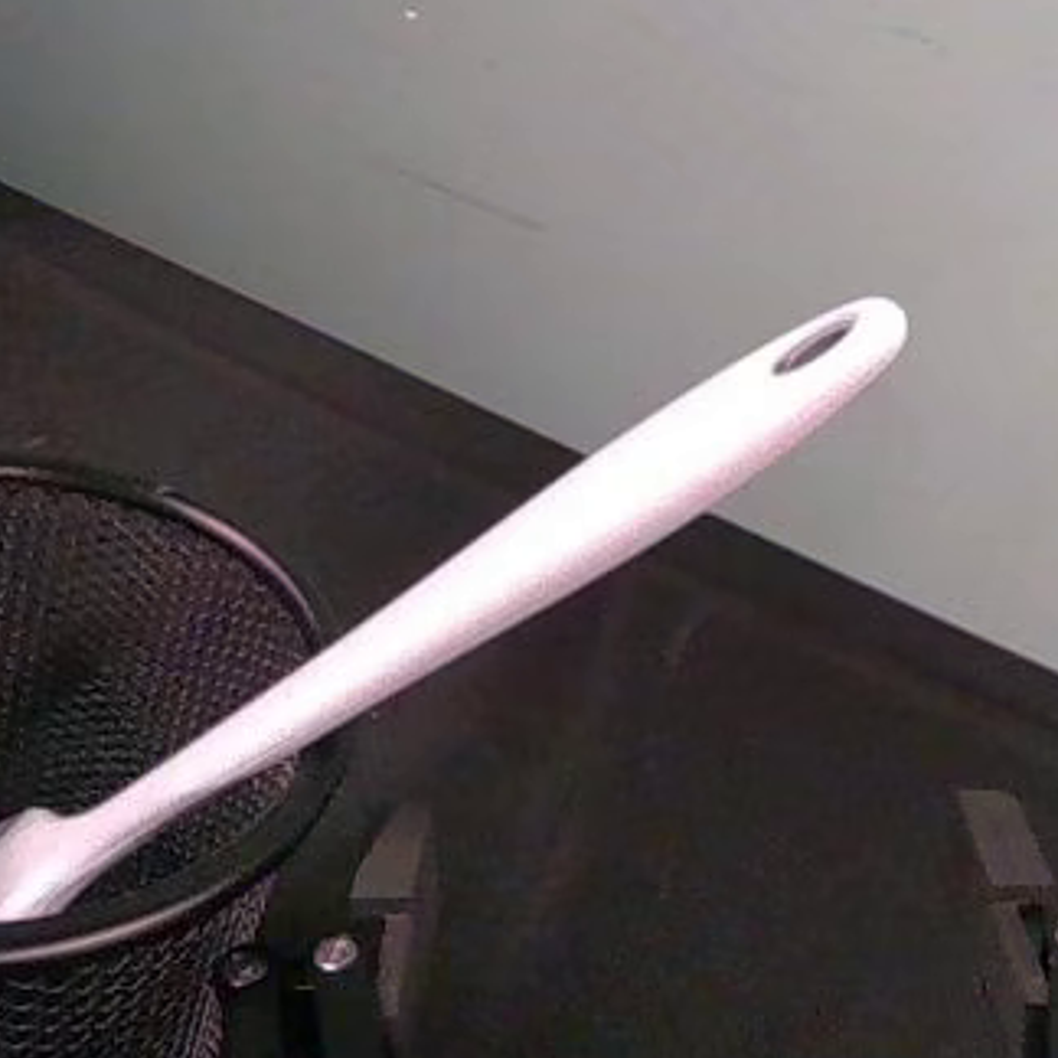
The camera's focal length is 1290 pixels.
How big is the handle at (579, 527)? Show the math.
True size ≈ 12.3 cm
Endpoints: (95, 851), (902, 313)
Size in the image = √((902 - 95)² + (851 - 313)²) = 970 px
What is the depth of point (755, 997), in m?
0.29
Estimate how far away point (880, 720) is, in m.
0.38
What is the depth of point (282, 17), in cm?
75.2
